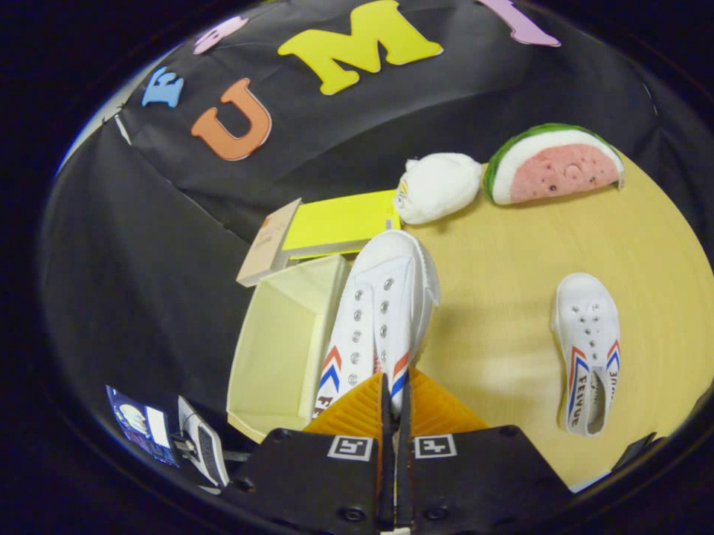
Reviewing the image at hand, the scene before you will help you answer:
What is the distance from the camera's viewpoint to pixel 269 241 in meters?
0.61

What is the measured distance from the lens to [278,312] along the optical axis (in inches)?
16.39

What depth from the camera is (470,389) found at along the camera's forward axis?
0.809 feet

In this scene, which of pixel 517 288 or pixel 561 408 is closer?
pixel 561 408

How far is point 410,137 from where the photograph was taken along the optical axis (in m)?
0.58

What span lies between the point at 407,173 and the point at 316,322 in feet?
1.28

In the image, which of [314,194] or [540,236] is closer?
[540,236]

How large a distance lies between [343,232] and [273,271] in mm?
192

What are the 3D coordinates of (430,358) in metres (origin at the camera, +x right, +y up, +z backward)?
(0.101, -0.151, -0.309)

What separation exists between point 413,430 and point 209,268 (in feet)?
3.59

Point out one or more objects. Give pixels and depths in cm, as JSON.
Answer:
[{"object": "open storage box", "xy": [278, 349], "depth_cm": 39.7}, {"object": "table", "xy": [509, 296], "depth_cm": 29.3}]

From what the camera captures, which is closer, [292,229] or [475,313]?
[475,313]

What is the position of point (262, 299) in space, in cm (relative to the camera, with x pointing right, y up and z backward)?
(-16.9, -6.4, -40.0)

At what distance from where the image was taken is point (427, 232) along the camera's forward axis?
0.47 metres

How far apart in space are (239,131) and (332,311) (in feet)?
2.58

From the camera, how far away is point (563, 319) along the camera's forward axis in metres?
0.20

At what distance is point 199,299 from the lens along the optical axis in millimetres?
882

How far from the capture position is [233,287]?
39.28 inches
